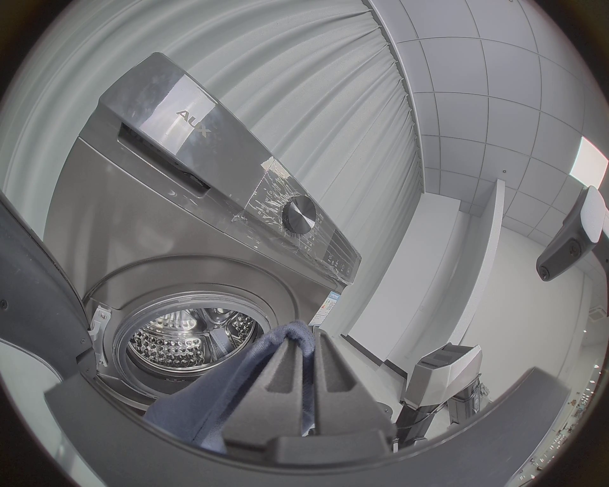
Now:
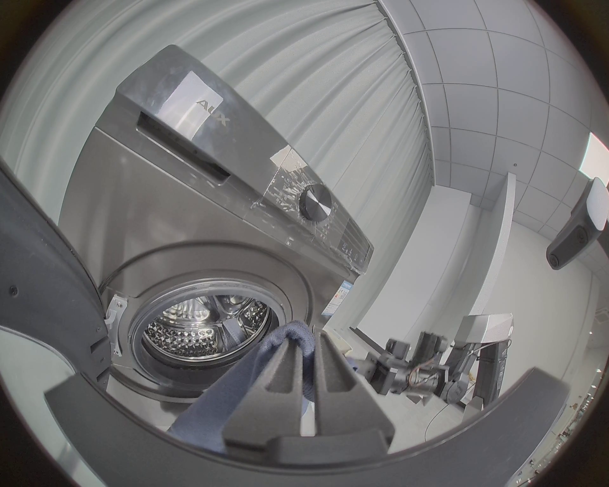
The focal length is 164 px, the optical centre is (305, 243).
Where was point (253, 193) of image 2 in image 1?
[234, 206]
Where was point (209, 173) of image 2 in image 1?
[190, 186]
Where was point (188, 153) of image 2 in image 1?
[169, 165]
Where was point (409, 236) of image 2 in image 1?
[399, 243]
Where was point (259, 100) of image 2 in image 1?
[251, 106]
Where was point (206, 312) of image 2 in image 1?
[193, 321]
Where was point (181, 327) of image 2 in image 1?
[168, 336]
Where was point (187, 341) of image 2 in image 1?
[173, 351]
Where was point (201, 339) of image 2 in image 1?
[188, 348]
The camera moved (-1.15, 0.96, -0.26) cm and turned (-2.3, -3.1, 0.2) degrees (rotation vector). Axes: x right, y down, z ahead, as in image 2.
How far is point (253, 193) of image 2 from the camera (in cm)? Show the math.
Same point in image 1: (234, 206)
Lens distortion: small
Corrected for the turn = (234, 206) rotated by (2.3, 3.1, -0.2) degrees = (244, 200)
Parallax in x = 244 - 253 = -9 px, too small to triangulate
Depth ≈ 19.6 cm
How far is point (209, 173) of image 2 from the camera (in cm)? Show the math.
Same point in image 1: (190, 186)
Lens distortion: too large to triangulate
Depth ≈ 16.2 cm
